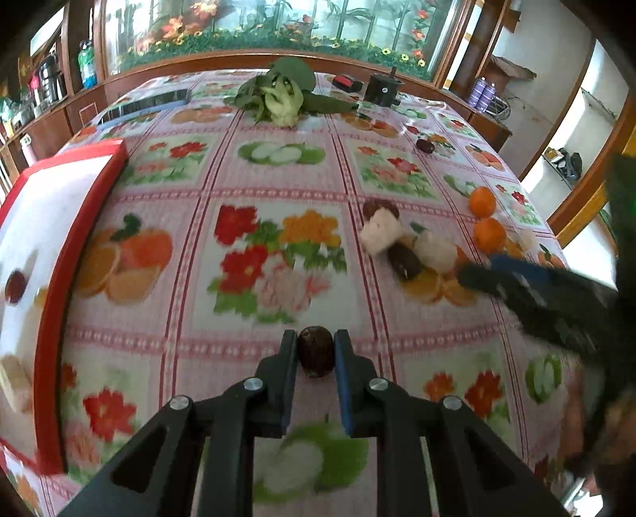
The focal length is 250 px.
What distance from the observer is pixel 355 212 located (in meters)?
0.189

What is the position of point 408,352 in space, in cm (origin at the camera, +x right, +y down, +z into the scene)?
(5.7, 4.8, 13.6)

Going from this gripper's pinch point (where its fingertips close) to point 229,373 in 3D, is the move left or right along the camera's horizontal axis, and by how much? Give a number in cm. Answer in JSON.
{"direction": "left", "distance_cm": 4.3}

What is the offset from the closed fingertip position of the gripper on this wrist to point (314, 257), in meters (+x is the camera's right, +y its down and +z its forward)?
(0.000, -0.045, 0.030)

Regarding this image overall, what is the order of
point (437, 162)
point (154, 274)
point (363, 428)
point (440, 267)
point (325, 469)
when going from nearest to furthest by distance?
point (363, 428) → point (325, 469) → point (154, 274) → point (440, 267) → point (437, 162)

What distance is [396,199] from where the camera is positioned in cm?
21.0

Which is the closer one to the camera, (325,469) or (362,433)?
(362,433)

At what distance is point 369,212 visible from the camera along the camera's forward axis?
0.178m

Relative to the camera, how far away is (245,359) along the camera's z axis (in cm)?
11.9

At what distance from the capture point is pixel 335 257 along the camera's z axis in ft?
0.535

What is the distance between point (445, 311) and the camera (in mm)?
157

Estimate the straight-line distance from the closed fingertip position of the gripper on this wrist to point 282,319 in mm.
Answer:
20

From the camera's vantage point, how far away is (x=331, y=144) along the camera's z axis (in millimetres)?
242

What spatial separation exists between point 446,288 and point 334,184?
0.421ft

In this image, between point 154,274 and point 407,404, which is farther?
point 154,274

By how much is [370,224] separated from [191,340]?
0.129 meters

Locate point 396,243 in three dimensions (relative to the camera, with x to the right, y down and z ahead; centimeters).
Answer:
(5.6, -2.1, 16.1)

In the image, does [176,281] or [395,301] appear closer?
[176,281]

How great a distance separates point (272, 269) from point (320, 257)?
3.3 cm

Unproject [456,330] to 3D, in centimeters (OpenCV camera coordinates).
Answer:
(10.2, 4.0, 15.1)

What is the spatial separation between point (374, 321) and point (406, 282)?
0.138 ft

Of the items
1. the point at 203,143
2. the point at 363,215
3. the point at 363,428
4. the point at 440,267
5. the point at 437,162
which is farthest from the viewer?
the point at 437,162

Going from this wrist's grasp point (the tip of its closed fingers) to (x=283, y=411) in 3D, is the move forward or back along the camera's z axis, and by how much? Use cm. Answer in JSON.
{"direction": "back", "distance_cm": 6.5}

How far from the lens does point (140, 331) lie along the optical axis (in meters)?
0.113

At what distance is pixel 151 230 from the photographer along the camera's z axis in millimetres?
150

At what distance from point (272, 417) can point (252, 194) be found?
0.163 m

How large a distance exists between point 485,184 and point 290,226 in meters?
0.315
